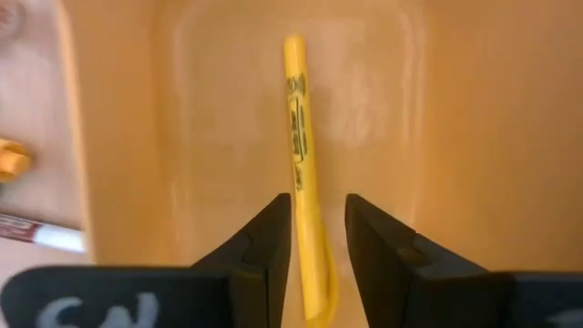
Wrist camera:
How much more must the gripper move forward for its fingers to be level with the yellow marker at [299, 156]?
Roughly 0.9in
